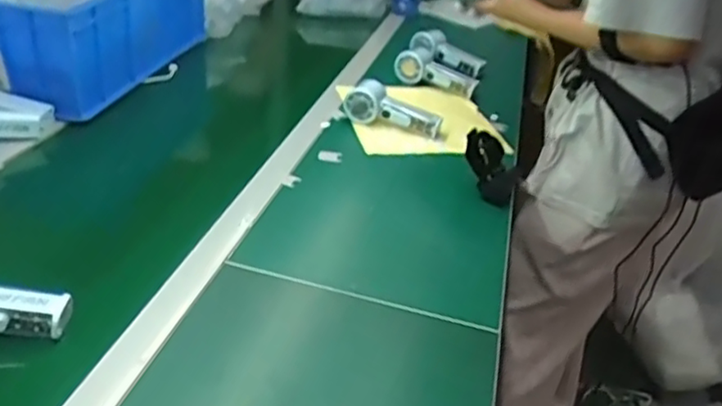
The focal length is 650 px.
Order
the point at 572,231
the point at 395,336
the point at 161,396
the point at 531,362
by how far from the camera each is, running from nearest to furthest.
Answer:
the point at 161,396 → the point at 395,336 → the point at 572,231 → the point at 531,362

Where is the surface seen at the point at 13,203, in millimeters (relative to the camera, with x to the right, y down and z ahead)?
(-587, 1, 1094)

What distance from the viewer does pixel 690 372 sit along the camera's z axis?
5.251 feet

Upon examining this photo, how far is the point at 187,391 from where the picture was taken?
1.789 ft

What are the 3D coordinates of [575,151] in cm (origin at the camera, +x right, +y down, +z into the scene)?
(34.5, -8.3, 104.1)

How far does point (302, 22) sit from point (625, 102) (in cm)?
103.6

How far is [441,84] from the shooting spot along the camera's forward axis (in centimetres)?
122.5

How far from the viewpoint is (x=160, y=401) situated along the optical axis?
1.761 ft

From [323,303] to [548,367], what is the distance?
2.208ft

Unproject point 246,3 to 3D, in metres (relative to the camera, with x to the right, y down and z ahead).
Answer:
(-0.285, -0.497, 1.617)

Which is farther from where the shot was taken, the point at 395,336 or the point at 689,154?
the point at 689,154

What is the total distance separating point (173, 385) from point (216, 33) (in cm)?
108.0

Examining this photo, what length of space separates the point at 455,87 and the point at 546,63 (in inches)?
9.05

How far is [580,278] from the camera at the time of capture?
1041mm

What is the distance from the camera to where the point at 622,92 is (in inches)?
35.14

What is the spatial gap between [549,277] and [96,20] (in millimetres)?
801

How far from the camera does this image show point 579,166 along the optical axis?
107.6 centimetres

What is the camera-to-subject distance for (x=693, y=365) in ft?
5.237

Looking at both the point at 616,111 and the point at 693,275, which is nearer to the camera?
the point at 616,111

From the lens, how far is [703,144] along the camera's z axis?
952 millimetres

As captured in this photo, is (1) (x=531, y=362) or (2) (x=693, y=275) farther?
(2) (x=693, y=275)

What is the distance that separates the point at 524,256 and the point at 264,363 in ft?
1.758

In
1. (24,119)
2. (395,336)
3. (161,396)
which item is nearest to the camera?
(161,396)
